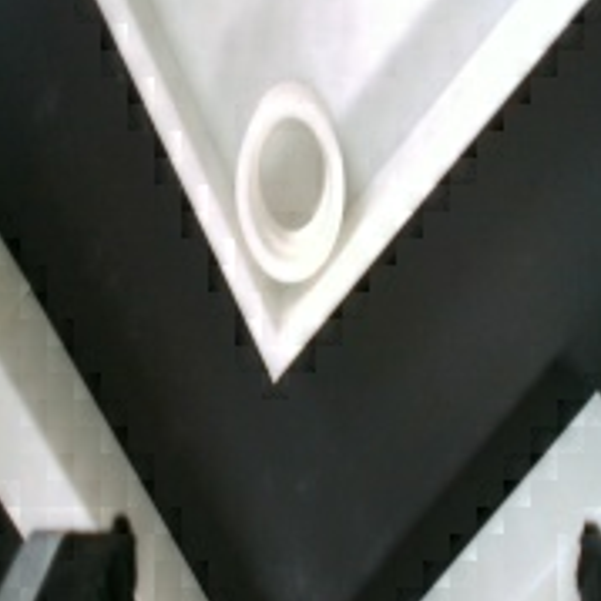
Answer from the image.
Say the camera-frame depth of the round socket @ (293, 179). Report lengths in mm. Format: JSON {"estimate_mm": 176}
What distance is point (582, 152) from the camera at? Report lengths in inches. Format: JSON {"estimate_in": 7.1}
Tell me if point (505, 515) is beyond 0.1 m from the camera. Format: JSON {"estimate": true}
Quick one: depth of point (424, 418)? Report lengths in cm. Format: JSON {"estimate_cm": 19.9}
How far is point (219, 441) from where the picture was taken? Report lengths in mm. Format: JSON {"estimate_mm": 201}
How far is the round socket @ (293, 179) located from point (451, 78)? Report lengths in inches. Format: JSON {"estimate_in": 2.2}
